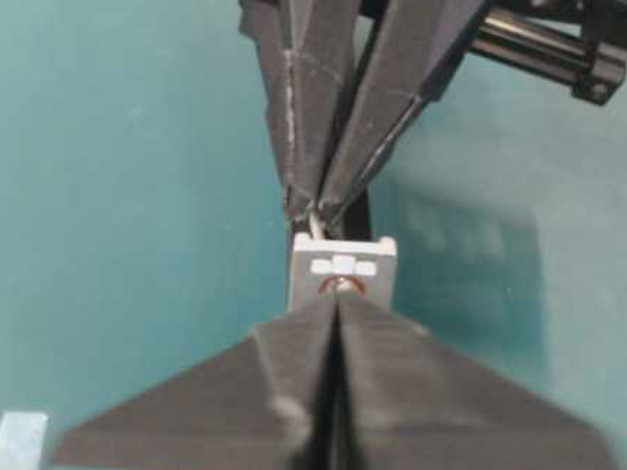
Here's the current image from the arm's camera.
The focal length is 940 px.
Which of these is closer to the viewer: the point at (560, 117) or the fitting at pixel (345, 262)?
the fitting at pixel (345, 262)
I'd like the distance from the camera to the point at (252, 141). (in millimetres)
300 millimetres
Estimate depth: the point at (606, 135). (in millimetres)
318 millimetres
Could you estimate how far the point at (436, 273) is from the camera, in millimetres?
261 millimetres
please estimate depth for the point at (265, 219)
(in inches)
10.7 inches
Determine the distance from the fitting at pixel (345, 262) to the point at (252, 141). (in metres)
0.126 metres
